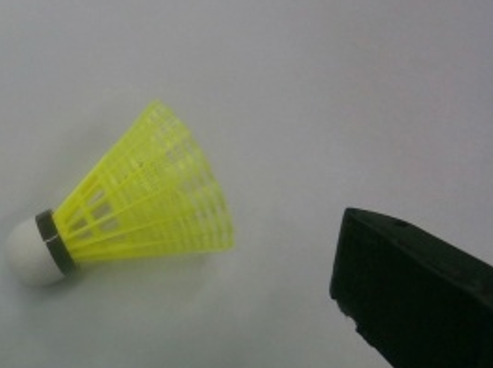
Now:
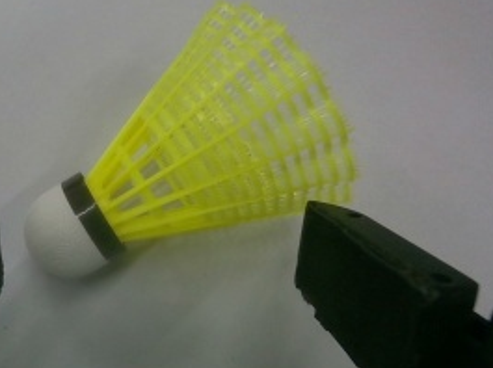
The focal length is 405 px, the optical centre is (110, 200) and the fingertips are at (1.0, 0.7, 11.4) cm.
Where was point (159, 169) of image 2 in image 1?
[106, 213]
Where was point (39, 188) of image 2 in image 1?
[18, 218]
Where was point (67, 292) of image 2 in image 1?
[34, 297]
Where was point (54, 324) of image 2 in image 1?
[21, 320]
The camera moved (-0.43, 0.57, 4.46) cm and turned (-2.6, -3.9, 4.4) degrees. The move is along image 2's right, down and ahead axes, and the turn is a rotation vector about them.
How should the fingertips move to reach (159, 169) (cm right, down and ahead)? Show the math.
Match in image 1: (106, 213)
Lens distortion: small
With the camera's turn undone = (106, 213) rotated by (2.6, 3.9, -4.4) degrees = (134, 194)
Shift in x = 134 - 159 = -25 px
Pixels from centre = 134 - 110 = 24 px
Depth = (focal length · move right - pixels from centre · move ahead) / shift = (405 · (-0.43) - 24 · 4.46) / (-25) = (-174.15 - 107.04) / (-25) = -281.19 / (-25) = 11.2 cm
Right of the camera = (x - centre x) · depth / focal length = (159 - 110) · 11.2 / 405 = 1.4 cm
Down from the camera = (y - centre y) · depth / focal length = (169 - 200) · 11.2 / 405 = -0.9 cm
Offset = (right, down, depth) - fingertips = (1.4, -0.9, 11.2) - (1.0, 0.7, 11.4) = (0.4, -1.6, -0.2) cm
Would closing now pinch that exact spot? maybe
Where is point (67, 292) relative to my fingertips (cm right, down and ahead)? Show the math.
Match in image 1: (34, 297)
Lens distortion: small
With the camera's turn undone = (34, 297) rotated by (2.6, 3.9, -4.4) degrees = (70, 281)
Shift in y = 281 - 292 = -11 px
Pixels from centre = 281 - 200 = 81 px
Depth = (focal length · move down - pixels from centre · move ahead) / shift = (405 · 0.57 - 81 · 4.46) / (-11) = (230.85 - 361.26) / (-11) = -130.41 / (-11) = 11.9 cm
Right of the camera = (x - centre x) · depth / focal length = (67 - 110) · 11.9 / 405 = -1.3 cm
Down from the camera = (y - centre y) · depth / focal length = (292 - 200) · 11.9 / 405 = 2.7 cm
Offset = (right, down, depth) - fingertips = (-1.3, 2.7, 11.9) - (1.0, 0.7, 11.4) = (-2.3, 2.0, 0.5) cm
Would closing now pinch that exact spot? no
